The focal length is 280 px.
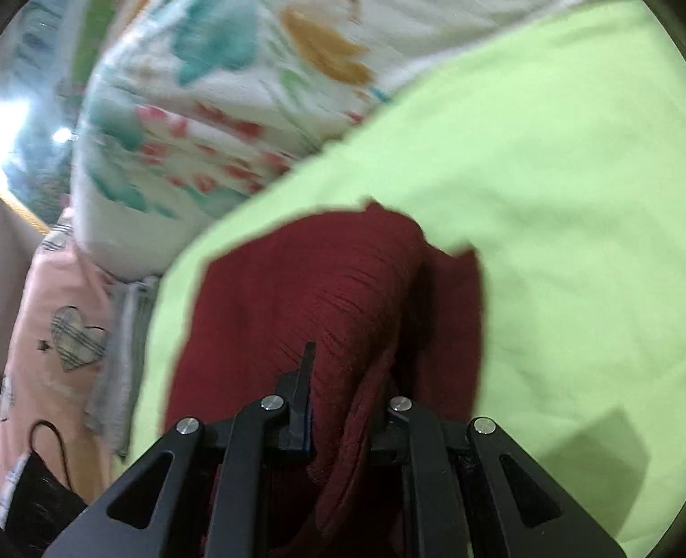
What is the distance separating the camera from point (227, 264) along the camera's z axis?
21.9 centimetres

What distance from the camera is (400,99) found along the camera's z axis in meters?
0.229

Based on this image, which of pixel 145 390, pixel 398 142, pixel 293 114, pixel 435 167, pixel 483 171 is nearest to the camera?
pixel 483 171

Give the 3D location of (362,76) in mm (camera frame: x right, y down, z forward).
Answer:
(23, -210, 231)

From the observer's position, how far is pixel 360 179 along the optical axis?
0.729ft

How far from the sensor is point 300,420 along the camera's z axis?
0.077 m

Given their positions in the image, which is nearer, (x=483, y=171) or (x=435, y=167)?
(x=483, y=171)

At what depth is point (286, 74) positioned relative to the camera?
0.775 ft

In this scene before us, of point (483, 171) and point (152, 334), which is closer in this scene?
point (483, 171)

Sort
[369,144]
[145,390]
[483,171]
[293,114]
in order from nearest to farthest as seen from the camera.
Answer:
[483,171] < [369,144] < [293,114] < [145,390]

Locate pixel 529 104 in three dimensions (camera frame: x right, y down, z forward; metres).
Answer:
(0.125, -0.115, 0.124)

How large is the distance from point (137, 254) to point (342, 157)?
56.0cm

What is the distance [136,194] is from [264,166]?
262 mm

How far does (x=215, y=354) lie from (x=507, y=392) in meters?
0.182

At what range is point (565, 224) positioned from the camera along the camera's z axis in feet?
0.316

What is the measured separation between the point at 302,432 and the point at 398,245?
0.290 ft

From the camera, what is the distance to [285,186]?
1.053ft

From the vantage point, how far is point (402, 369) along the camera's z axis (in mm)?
119

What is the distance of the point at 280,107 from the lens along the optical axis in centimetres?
25.9

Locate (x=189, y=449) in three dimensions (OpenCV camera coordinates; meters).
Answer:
(-0.041, 0.046, 0.056)

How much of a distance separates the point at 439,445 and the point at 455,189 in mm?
138

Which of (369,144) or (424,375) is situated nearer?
(424,375)

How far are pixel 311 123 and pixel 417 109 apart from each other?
0.412 ft
